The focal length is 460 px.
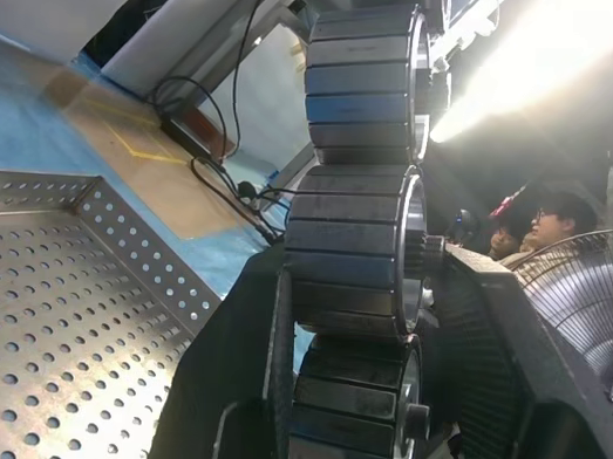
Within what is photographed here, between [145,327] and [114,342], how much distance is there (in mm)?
40

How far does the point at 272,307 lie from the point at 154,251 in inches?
13.01

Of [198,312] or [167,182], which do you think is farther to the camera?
[167,182]

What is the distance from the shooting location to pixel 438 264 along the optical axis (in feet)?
0.307

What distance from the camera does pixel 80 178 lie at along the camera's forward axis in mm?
358

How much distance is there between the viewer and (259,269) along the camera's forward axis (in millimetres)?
82

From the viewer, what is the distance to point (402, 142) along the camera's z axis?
9.5 centimetres

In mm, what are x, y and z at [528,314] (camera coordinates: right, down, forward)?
(34, 13, 69)

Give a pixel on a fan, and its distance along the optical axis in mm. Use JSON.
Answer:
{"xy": [605, 299], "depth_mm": 741}

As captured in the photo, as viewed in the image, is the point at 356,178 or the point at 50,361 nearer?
the point at 356,178

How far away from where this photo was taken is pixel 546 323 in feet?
0.223

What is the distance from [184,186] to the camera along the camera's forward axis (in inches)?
27.07

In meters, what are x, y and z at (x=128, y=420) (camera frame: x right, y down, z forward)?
(-0.096, 0.103, 0.248)

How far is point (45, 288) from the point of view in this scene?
10.99 inches

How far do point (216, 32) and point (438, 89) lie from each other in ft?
3.004

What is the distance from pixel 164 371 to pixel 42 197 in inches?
6.05

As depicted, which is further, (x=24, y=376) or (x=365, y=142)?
(x=24, y=376)

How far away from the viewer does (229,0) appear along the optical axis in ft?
2.904
